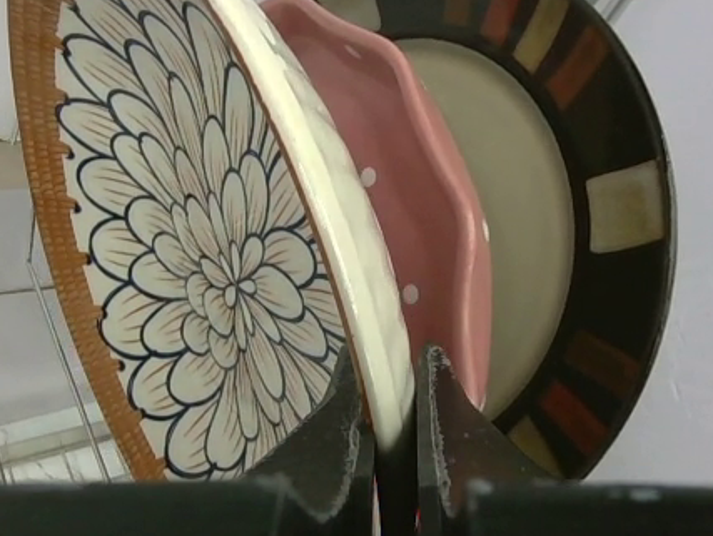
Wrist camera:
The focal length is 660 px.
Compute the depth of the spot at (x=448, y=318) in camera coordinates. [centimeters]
16.5 centimeters
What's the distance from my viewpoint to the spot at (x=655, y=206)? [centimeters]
17.9 centimeters
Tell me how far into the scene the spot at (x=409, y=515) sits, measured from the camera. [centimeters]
10.1 centimeters
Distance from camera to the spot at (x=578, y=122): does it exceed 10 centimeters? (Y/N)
Y
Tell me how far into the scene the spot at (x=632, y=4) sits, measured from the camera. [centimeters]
50.0 centimeters
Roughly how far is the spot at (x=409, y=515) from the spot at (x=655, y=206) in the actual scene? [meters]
0.122 meters
